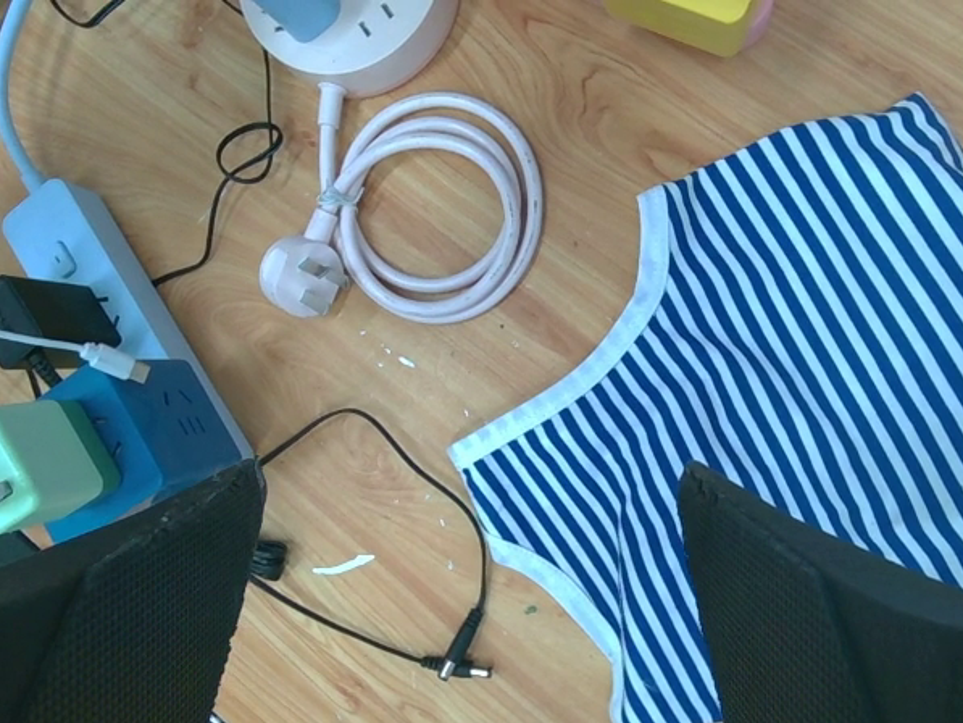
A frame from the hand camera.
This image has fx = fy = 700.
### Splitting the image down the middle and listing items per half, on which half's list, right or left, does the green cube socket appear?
left

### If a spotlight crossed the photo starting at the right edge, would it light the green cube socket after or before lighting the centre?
after

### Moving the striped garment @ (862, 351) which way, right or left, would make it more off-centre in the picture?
right

